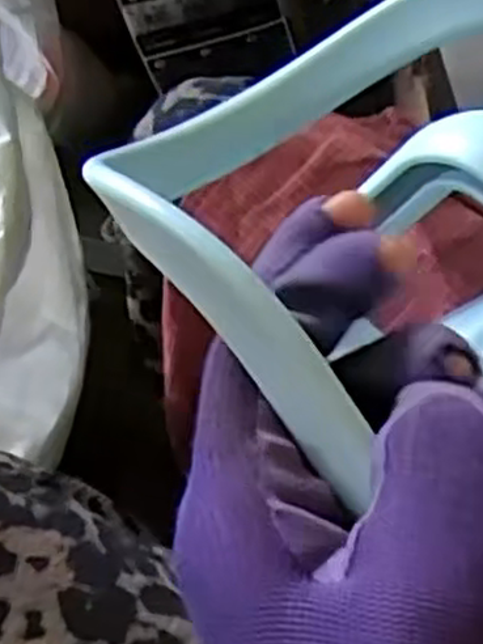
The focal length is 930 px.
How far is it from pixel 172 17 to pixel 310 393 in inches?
17.57

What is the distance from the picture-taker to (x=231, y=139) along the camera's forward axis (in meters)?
0.31

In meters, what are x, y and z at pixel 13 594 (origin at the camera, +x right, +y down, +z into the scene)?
(-0.087, 0.103, 0.358)

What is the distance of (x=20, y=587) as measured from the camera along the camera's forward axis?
360mm

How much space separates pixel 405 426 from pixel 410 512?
0.02 m

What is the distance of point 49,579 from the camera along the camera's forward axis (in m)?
0.37

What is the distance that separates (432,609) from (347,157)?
311mm

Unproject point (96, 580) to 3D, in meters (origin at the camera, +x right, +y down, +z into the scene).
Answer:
(-0.058, 0.102, 0.376)

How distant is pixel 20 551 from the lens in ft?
1.22

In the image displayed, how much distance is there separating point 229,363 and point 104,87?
1.04 metres

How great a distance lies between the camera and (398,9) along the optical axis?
0.986 ft

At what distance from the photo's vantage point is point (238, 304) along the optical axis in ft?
0.67

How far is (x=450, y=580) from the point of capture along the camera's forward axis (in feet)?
0.54

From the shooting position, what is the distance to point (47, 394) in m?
0.57

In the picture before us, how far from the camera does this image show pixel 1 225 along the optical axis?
1.684ft

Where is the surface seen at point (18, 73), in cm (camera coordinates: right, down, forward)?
(-23.0, -25.6, 92.8)
